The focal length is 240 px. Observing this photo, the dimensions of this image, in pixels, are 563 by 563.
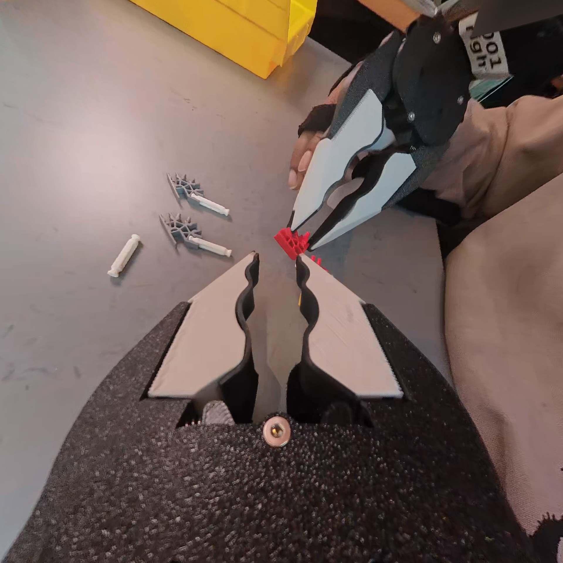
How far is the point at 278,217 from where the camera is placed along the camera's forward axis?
0.232 metres

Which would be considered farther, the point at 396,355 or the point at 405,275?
the point at 405,275

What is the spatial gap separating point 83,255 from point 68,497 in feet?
0.496

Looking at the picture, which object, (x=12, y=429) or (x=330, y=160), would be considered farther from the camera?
(x=330, y=160)

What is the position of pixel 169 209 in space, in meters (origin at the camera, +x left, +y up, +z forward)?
(0.091, 0.059, 0.193)

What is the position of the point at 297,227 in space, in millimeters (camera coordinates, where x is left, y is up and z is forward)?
(-12, 40, 174)

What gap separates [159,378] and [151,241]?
0.447 feet

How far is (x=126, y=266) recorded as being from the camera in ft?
0.524

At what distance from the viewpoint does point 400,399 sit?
63mm

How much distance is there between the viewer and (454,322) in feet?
0.760

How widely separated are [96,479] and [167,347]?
3.4 cm

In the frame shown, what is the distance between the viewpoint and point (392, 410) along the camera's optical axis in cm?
6.0

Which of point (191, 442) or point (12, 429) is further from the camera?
point (12, 429)

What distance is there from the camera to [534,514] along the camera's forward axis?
0.142m

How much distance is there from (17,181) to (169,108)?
15.7 centimetres

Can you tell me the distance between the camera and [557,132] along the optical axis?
24.9 centimetres

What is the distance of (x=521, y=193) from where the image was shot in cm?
29.6
